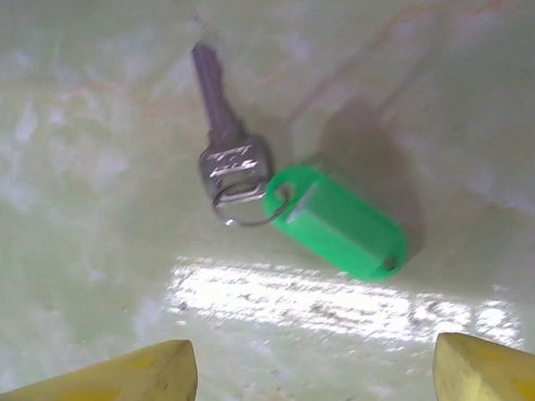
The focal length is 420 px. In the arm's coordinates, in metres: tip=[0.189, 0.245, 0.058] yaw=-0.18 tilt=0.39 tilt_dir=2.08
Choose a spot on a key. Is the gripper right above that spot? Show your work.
Key: pixel (235, 164)
Spot straight below the gripper: (349, 283)
Gap right in the picture ≈ -0.038 m
Gap up in the picture ≈ 0.040 m
Picture right, in the arm's axes = (cos(yaw), sin(yaw)) = (cos(-0.18), sin(-0.18)) = (0.984, -0.179)
Picture up, in the arm's axes = (-sin(yaw), cos(yaw)) = (0.179, 0.984)
Move = gap right * picture right + gap up * picture up = -0.038 * (0.984, -0.179) + 0.040 * (0.179, 0.984) = (-0.030, 0.046) m
Goal = tip + move = (0.189, 0.245) + (-0.030, 0.046) = (0.159, 0.291) m
Distance to move = sqrt((-0.030)^2 + 0.046^2) = 0.055 m
Lined up (within 0.02 m)? 0.055 >= 0.02, so no
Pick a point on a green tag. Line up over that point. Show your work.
Green tag: pixel (326, 218)
Spot straight below the gripper: (349, 283)
Gap right in the picture ≈ -0.006 m
Gap up in the picture ≈ 0.023 m
Picture right, in the arm's axes = (cos(yaw), sin(yaw)) = (cos(-0.18), sin(-0.18)) = (0.984, -0.179)
Picture up, in the arm's axes = (-sin(yaw), cos(yaw)) = (0.179, 0.984)
Move = gap right * picture right + gap up * picture up = -0.006 * (0.984, -0.179) + 0.023 * (0.179, 0.984) = (-0.002, 0.024) m
Goal = tip + move = (0.189, 0.245) + (-0.002, 0.024) = (0.187, 0.269) m
Distance to move = sqrt((-0.002)^2 + 0.024^2) = 0.024 m
Lined up before the move (within 0.02 m)? 0.024 >= 0.02, so no
